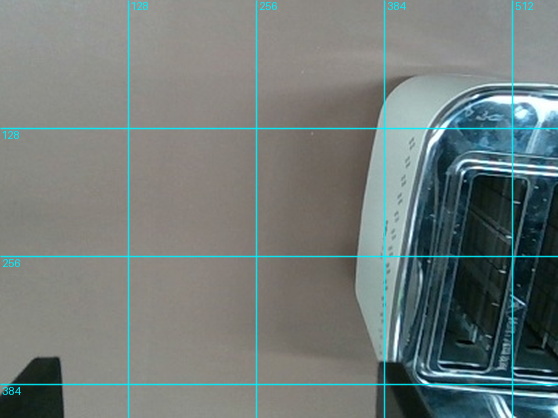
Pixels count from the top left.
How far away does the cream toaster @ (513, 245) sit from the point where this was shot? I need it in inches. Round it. 14in
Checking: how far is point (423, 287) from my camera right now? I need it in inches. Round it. 14in
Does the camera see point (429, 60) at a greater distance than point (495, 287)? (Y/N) Y
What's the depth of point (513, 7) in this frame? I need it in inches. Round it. 19in
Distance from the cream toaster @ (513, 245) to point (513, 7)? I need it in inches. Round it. 10in
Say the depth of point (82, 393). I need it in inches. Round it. 23in
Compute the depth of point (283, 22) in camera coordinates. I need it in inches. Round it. 19in
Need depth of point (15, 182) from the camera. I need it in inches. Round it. 20in
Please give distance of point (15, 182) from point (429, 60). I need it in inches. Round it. 16in
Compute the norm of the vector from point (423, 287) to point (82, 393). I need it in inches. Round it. 16in
